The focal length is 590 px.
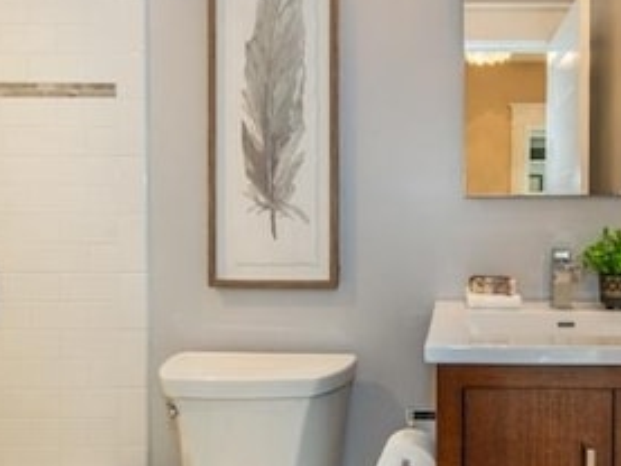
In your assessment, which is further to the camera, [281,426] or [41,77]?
[41,77]

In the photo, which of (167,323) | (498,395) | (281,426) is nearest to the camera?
(498,395)

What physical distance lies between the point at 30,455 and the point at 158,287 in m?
0.57

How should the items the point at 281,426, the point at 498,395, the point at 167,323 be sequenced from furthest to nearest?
the point at 167,323
the point at 281,426
the point at 498,395

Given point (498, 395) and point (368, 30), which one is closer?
point (498, 395)

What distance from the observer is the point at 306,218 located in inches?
64.8

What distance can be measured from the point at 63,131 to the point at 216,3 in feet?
1.77

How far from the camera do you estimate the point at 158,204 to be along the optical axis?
5.71 feet

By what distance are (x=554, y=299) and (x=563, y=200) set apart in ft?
0.91

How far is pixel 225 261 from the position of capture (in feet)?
5.56

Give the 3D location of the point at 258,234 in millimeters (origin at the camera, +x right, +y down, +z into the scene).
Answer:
(-125, 6, 1675)

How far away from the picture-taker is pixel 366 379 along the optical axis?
1628 mm

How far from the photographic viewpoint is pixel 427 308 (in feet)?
5.26

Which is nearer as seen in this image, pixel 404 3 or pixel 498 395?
pixel 498 395

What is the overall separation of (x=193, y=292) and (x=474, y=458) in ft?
3.18

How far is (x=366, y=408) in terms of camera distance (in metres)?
1.62

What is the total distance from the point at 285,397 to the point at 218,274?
0.43 metres

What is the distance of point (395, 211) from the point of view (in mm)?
1624

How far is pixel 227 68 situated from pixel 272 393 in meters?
0.87

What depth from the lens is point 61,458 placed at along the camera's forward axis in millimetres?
1754

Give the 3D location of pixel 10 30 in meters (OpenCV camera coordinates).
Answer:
(-0.78, -0.54, 1.78)

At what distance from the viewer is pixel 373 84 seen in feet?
5.36

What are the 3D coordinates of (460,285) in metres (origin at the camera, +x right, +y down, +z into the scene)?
(0.42, 0.15, 1.59)
